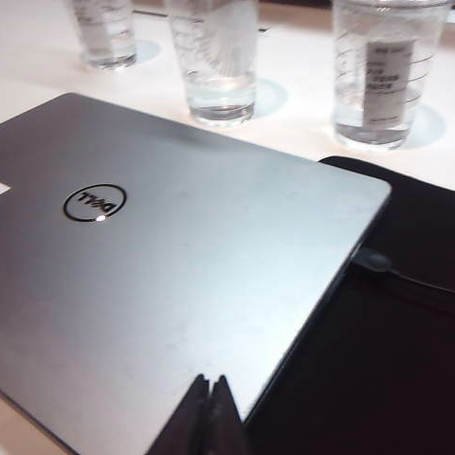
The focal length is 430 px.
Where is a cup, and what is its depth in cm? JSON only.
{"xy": [213, 32], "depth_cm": 34.4}
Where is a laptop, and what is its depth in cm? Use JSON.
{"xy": [154, 251], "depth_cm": 24.6}
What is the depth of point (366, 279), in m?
0.248
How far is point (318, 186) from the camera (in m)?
0.288
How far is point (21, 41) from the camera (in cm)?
60.7
